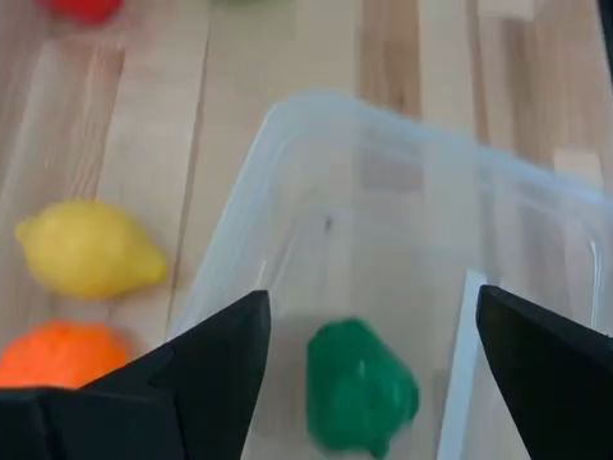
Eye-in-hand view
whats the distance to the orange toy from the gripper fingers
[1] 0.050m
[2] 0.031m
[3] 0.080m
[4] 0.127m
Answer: 4
